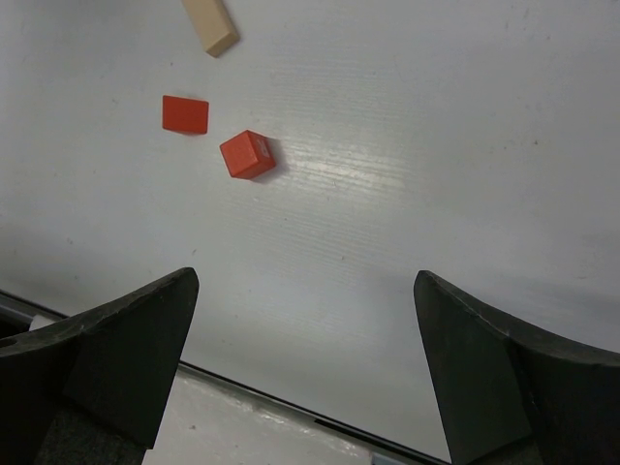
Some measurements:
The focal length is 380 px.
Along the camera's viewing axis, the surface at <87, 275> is 40.4 cm out.
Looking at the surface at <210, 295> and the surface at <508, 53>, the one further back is the surface at <210, 295>.
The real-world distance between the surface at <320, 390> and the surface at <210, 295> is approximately 13.0 cm.
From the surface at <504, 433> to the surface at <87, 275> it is 43.5 cm.
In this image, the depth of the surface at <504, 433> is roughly 7.7 cm.
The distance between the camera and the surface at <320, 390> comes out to 32.1 cm.
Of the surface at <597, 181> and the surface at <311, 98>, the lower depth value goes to the surface at <597, 181>.
